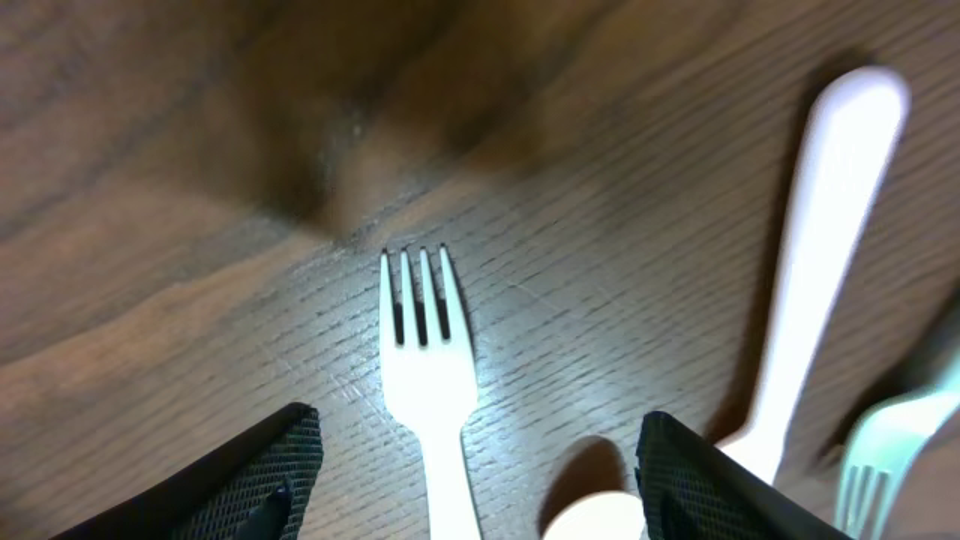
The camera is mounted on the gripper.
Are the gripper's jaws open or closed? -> The gripper's jaws are open.
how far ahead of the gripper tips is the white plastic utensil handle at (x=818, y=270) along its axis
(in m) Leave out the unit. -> 0.053
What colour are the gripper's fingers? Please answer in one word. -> Black
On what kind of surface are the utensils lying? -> The utensils are lying on a brown surface with a visible wood grain.
